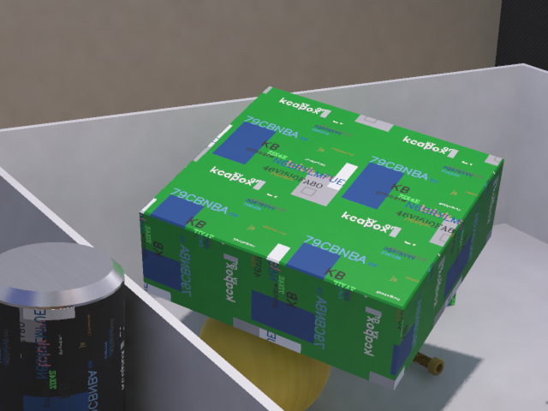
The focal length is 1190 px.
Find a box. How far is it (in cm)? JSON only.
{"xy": [322, 232], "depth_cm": 52.9}
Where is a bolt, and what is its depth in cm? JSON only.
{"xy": [430, 363], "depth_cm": 63.8}
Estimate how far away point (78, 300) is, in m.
0.416
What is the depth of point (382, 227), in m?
0.533
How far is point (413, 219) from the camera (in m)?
0.537
